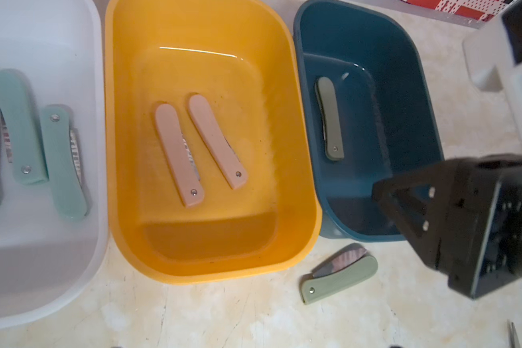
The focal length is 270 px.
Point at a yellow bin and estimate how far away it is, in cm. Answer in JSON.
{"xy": [192, 38], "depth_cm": 28.2}
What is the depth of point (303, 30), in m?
0.312
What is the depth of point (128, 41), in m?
0.248
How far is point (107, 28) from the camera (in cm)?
20.6
